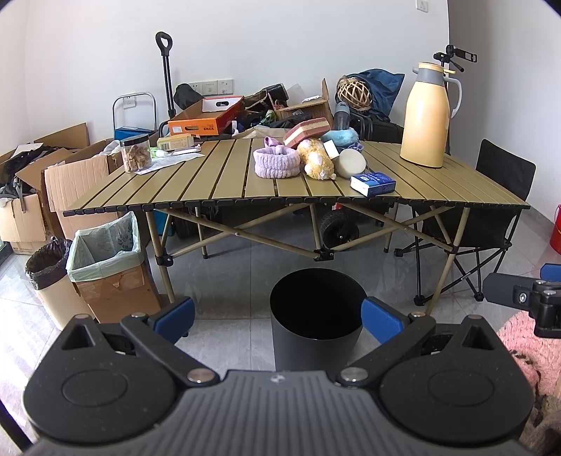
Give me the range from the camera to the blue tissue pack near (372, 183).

45.3 centimeters

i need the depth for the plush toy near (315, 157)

50.2 centimeters

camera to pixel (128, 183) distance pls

55.6 centimeters

